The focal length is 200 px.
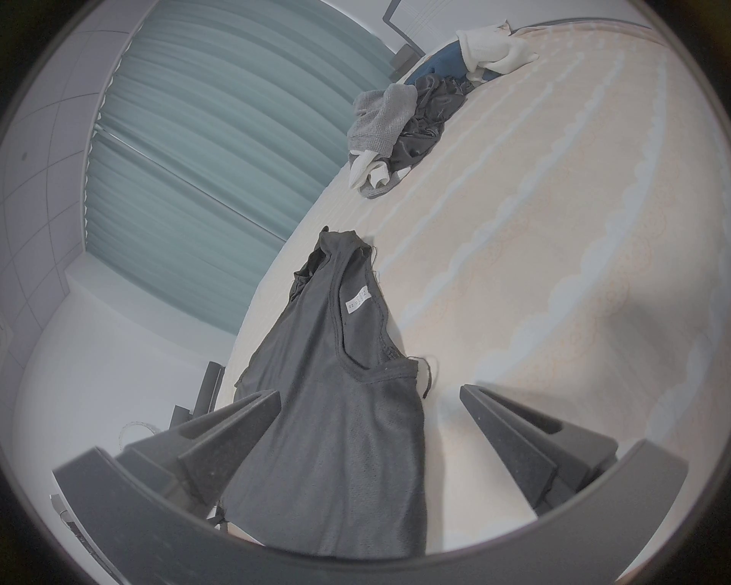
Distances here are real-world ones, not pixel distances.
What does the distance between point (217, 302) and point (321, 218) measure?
208.7cm

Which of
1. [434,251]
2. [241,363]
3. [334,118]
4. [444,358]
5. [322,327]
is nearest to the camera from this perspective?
[444,358]

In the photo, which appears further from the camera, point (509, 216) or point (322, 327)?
point (322, 327)

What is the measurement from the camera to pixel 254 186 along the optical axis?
4.268 ft

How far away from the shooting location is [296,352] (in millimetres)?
273

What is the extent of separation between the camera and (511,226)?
0.377 feet

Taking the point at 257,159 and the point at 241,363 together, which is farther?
the point at 257,159

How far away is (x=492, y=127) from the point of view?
0.560 ft

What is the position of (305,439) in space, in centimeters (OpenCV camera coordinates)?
(-6.3, 15.5, 17.3)

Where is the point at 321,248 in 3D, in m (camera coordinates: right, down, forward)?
(-0.085, -0.084, 0.373)

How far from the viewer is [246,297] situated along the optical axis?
6.615ft

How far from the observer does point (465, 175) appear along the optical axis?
17.6cm

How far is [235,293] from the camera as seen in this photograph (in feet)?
6.39

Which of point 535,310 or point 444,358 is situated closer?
point 535,310

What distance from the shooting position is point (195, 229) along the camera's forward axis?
55.37 inches

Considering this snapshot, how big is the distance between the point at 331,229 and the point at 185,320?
2644mm

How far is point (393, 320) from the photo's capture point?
0.17m

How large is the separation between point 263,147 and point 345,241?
148.4cm

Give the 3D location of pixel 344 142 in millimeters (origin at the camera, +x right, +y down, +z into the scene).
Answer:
(-146, -1076, 1213)

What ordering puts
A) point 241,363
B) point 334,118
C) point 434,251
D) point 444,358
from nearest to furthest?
point 444,358 → point 434,251 → point 241,363 → point 334,118

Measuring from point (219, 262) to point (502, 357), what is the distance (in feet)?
7.25

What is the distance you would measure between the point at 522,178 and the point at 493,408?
0.544 feet

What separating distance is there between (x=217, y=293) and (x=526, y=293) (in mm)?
2519
